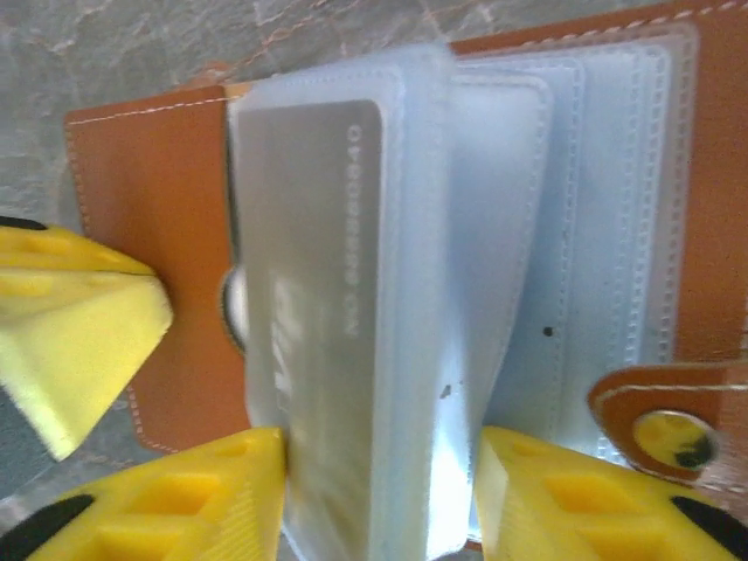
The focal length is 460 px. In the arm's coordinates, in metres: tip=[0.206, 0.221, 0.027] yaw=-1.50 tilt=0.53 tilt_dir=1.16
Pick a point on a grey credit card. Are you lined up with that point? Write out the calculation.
Grey credit card: at (310, 160)
Where the gripper would land: (380, 448)
Error right in the image ≈ -0.009 m
Error up in the image ≈ 0.058 m
Image right, in the arm's axes = (cos(yaw), sin(yaw)) = (cos(-1.50), sin(-1.50)) = (0.071, -0.997)
Image up, in the arm's axes = (-sin(yaw), cos(yaw)) = (0.997, 0.071)
Move = error right × image right + error up × image up = -0.009 × (0.071, -0.997) + 0.058 × (0.997, 0.071) = (0.057, 0.013) m
New position = tip + move = (0.206, 0.221) + (0.057, 0.013) = (0.263, 0.234) m
Length of the move = √(0.057² + 0.013²) = 0.058 m
Lined up (within 0.02 m)? 0.058 ≥ 0.02, so no
